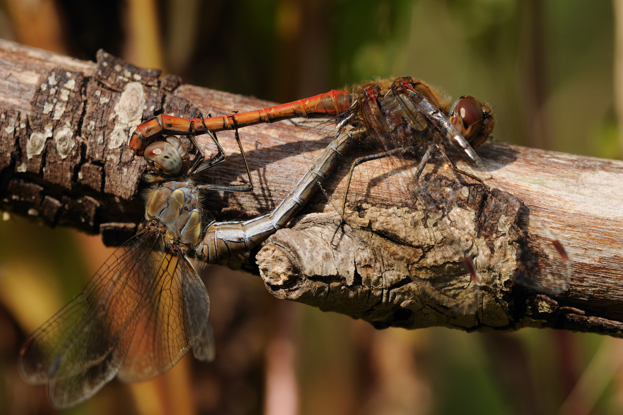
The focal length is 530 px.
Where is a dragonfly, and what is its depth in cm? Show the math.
Location: (428, 142)
Endpoints: (161, 115), (568, 275)
Apparent size = √((568 − 161)² + (275 − 115)²) = 437 px
True size ≈ 4.6 cm
Distance from the camera = focal length × true size / apparent size = 530 × 4.6 / 437 = 5.6 cm
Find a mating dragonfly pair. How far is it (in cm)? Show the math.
Location: (177, 227)
Endpoints: (23, 352), (486, 106)
Apparent size = √((486 − 23)² + (352 − 106)²) = 524 px
True size ≈ 6.1 cm
Distance from the camera = focal length × true size / apparent size = 530 × 6.1 / 524 = 6.2 cm
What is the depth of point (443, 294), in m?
0.047
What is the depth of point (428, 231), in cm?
4.8
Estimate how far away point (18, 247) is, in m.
0.084
